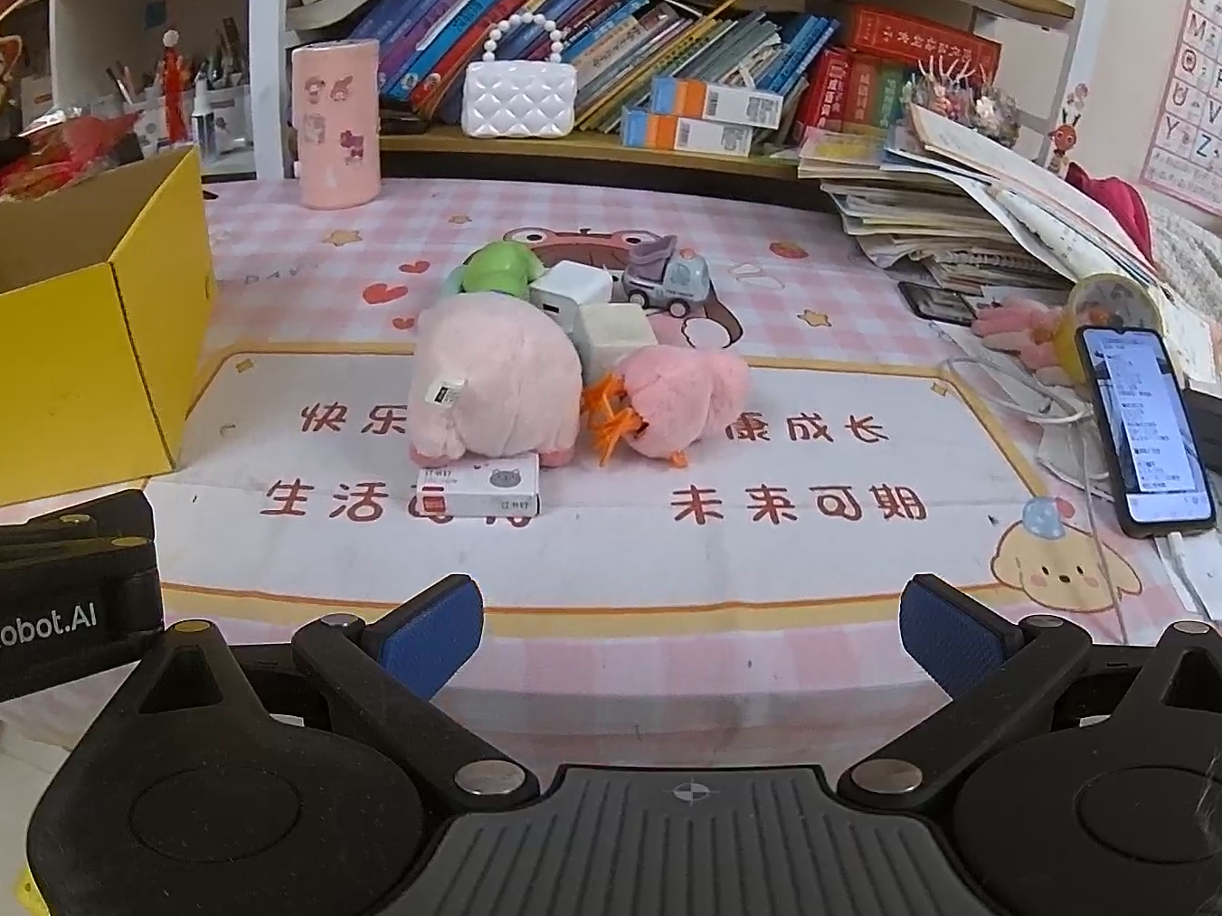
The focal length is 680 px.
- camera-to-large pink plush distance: 26 centimetres
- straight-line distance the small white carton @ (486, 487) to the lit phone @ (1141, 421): 40 centimetres
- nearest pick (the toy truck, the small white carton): The small white carton
